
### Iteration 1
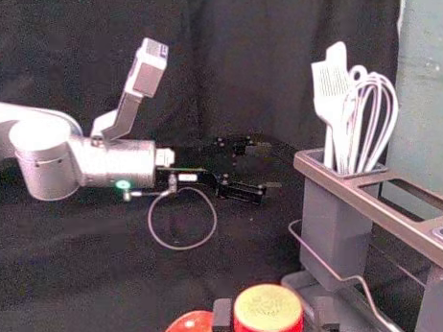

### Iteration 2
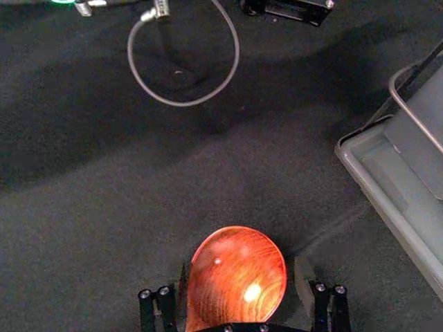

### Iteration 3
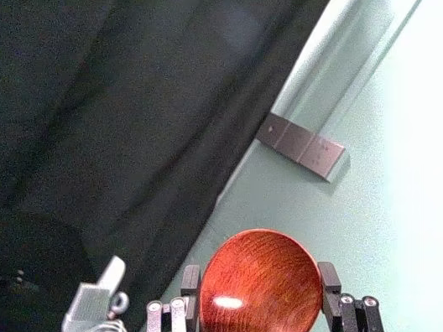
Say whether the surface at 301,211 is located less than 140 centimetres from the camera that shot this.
Yep.
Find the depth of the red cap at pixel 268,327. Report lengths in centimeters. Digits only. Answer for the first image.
14.9
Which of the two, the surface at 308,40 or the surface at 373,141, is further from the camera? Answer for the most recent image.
surface at 308,40
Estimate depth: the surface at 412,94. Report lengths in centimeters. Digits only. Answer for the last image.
73.0
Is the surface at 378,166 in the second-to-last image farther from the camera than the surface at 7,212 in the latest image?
Nope.
